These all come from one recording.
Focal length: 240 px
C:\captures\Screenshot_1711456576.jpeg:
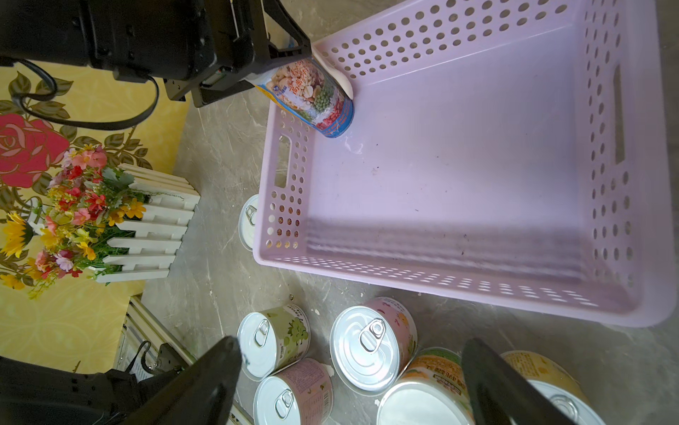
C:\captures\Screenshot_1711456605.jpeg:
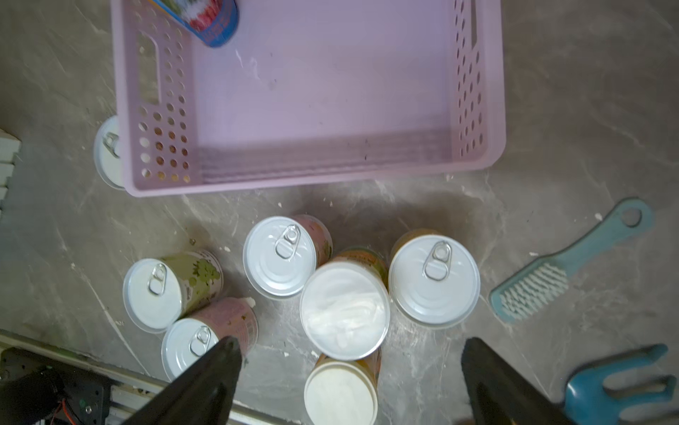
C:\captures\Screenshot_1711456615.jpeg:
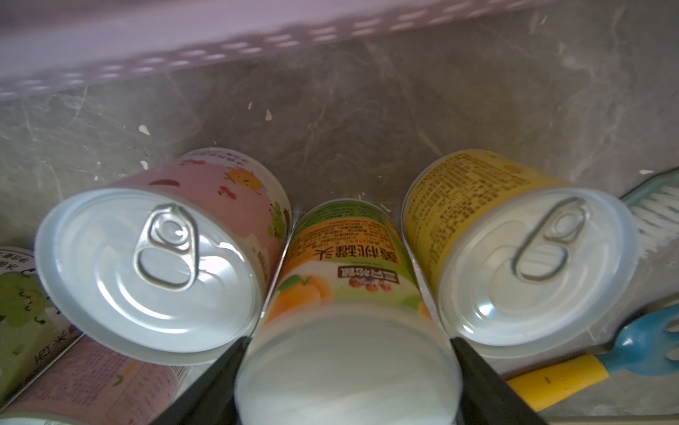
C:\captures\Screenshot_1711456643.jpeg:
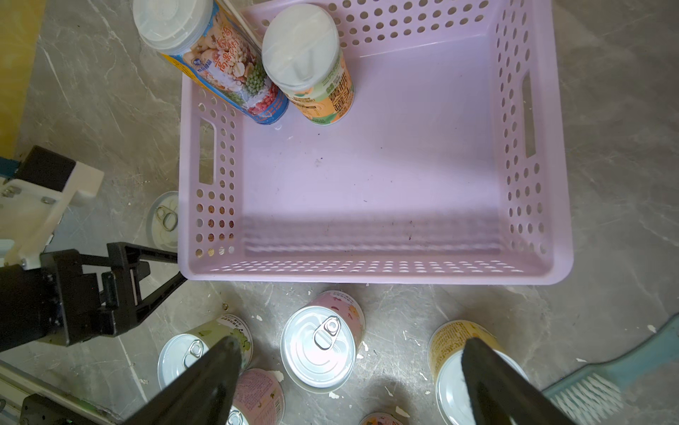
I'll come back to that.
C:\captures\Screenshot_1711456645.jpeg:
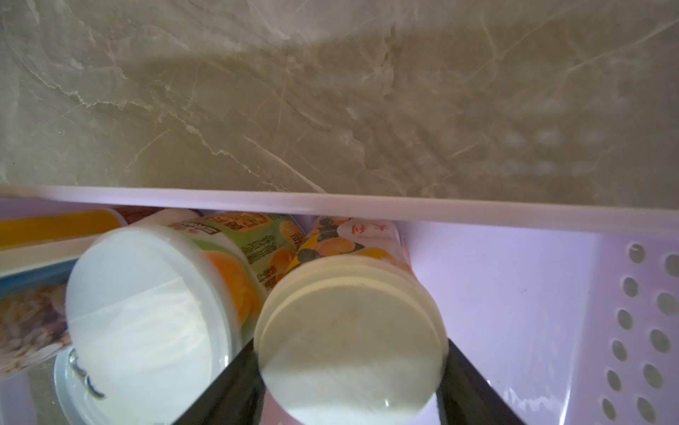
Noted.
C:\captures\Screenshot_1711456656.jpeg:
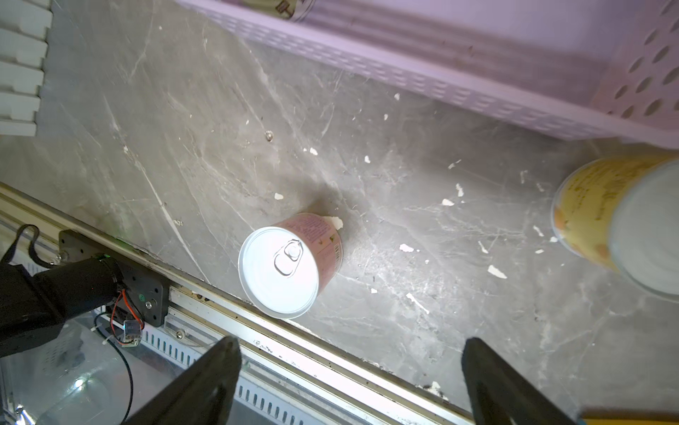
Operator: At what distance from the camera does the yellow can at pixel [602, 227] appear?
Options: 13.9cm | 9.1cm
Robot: 13.9cm
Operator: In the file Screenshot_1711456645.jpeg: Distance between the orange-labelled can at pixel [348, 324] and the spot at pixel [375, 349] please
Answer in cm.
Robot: 1.1cm.
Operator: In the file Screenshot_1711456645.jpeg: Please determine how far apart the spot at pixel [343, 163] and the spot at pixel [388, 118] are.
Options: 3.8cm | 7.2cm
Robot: 3.8cm
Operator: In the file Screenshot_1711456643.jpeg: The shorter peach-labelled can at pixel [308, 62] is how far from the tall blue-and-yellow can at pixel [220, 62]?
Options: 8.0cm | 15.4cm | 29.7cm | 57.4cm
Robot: 8.0cm
